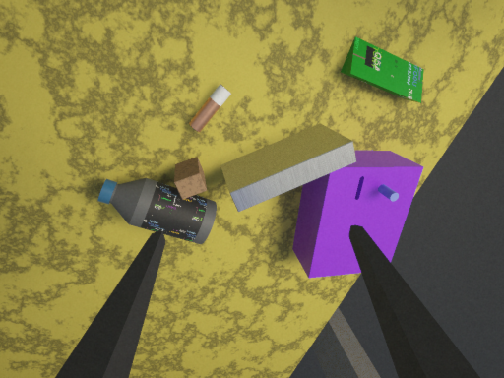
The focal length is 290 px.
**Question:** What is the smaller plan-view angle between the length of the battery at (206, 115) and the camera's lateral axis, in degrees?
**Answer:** ~48°

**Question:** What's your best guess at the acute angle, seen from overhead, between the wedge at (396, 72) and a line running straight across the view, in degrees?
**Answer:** ~19°

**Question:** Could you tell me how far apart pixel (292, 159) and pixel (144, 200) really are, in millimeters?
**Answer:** ~189mm

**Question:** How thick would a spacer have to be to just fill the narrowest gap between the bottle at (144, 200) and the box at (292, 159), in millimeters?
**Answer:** ~28mm

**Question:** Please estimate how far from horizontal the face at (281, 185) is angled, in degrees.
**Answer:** ~0°

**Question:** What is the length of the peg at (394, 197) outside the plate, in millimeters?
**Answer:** ~27mm

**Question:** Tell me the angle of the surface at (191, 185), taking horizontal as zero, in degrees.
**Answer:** ~0°

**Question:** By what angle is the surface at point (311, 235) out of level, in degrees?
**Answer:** ~89°

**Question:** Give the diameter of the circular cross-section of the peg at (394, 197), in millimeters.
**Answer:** ~13mm

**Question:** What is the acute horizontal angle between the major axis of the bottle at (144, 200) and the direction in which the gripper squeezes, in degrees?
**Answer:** ~29°

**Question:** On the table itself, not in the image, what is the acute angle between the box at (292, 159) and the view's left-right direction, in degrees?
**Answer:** ~20°

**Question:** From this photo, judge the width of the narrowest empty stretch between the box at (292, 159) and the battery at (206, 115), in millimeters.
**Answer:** ~58mm

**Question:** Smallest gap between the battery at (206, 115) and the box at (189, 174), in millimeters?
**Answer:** ~37mm

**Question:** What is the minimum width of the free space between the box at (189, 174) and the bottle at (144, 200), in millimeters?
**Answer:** ~4mm

